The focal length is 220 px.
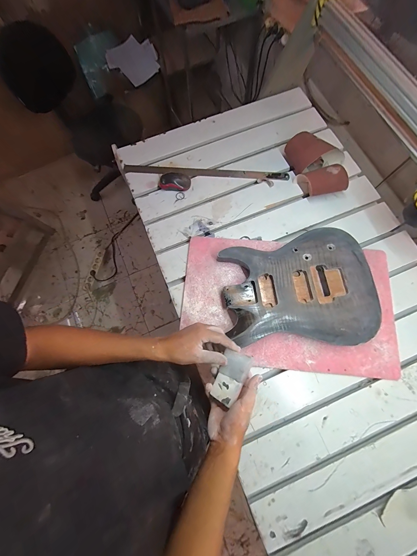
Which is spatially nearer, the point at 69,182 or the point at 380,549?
the point at 380,549

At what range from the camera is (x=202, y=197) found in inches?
27.25

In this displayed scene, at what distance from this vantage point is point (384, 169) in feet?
2.56

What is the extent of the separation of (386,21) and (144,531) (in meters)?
1.59

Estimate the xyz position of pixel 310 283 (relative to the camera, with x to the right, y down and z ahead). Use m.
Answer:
(0.253, 0.014, 0.558)

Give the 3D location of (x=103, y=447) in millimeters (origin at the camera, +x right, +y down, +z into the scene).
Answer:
(-116, 187, 248)

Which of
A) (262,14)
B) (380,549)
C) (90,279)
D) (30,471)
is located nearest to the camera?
(30,471)

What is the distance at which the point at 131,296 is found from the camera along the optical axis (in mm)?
1438

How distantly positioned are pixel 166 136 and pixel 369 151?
2.425 ft

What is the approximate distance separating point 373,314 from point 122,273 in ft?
4.46

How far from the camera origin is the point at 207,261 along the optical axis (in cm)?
63.1

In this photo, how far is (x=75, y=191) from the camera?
1590 millimetres

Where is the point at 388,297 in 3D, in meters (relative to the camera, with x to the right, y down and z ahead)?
(0.469, 0.051, 0.587)

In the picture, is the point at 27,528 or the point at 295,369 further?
the point at 295,369

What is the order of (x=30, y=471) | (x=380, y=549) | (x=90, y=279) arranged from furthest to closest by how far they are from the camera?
(x=90, y=279) > (x=380, y=549) > (x=30, y=471)

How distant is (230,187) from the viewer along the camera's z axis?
700mm

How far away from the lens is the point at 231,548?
3.505ft

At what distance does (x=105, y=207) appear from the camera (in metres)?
1.62

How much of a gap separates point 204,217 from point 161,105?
4.245 feet

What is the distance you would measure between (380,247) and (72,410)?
2.613 ft

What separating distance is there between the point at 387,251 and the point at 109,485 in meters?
0.79

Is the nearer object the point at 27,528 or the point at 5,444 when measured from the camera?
the point at 27,528

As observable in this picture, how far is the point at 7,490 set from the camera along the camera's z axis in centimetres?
17.0
